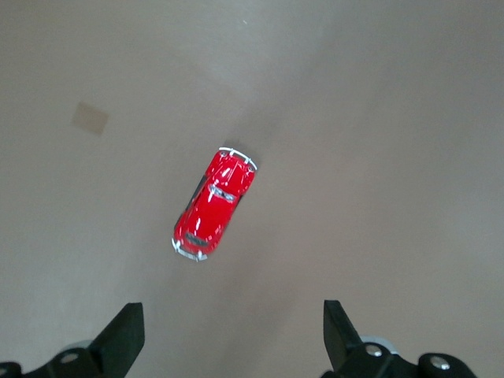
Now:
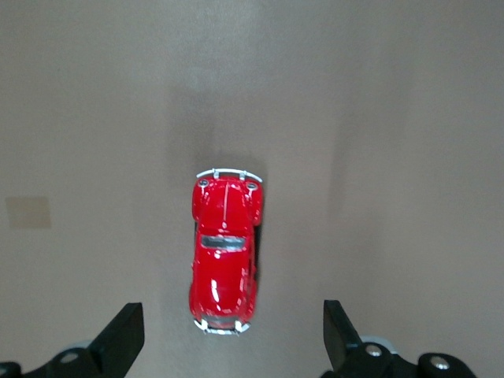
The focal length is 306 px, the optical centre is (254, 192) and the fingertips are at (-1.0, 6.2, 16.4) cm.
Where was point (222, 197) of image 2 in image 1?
[231, 168]
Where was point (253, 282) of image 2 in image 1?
[226, 227]
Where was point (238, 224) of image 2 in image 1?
[234, 187]
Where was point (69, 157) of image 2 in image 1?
[137, 96]
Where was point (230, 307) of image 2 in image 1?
[202, 237]
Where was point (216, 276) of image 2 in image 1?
[203, 214]
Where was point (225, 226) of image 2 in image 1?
[226, 185]
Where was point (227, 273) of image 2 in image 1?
[211, 215]
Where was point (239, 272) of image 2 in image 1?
[220, 218]
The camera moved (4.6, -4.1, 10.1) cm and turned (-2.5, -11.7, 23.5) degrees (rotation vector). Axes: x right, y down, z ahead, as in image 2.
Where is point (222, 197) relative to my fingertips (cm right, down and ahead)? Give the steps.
Match in image 1: (231, 168)
Lens distortion: small
Without the rotation = (231, 168) rotated by (2.5, 11.7, -23.5) degrees = (282, 153)
Parallax in x = 282 - 222 = 60 px
Pixels from centre = 282 - 254 = 28 px
Depth = (focal length * move right - pixels from centre * move ahead) / parallax = (306 * 4.6 - 28 * 10.1) / 60 = (1407.6 - 282.8) / 60 = 1124.8 / 60 = 18.7 cm
Right of the camera = (x - centre x) * depth / focal length = (222 - 254) * 18.7 / 306 = -2.0 cm
Down from the camera = (y - centre y) * depth / focal length = (197 - 192) * 18.7 / 306 = 0.3 cm
From the fingertips = (right, down, depth) - fingertips = (-2.0, 0.3, 18.7) - (-1.0, 6.2, 16.4) = (-1.0, -5.9, 2.3) cm
Would the fingertips close on that exact spot? no
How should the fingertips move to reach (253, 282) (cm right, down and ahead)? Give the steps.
Match in image 1: (226, 227)
Lens distortion: small
Without the rotation = (226, 227) rotated by (2.5, 11.7, -23.5) degrees = (301, 210)
Parallax in y = 210 - 282 = -72 px
Pixels from centre = 210 - 192 = 18 px
Depth = (focal length * move down - pixels from centre * move ahead) / parallax = (306 * (-4.1) - 18 * 10.1) / (-72) = (-1254.6 - 181.8) / (-72) = -1436.4 / (-72) = 20.0 cm
Right of the camera = (x - centre x) * depth / focal length = (253 - 254) * 20.0 / 306 = -0.1 cm
Down from the camera = (y - centre y) * depth / focal length = (282 - 192) * 20.0 / 306 = 5.9 cm
From the fingertips = (right, down, depth) - fingertips = (-0.1, 5.9, 20.0) - (-1.0, 6.2, 16.4) = (0.9, -0.3, 3.6) cm
Would the fingertips close on that exact spot? no
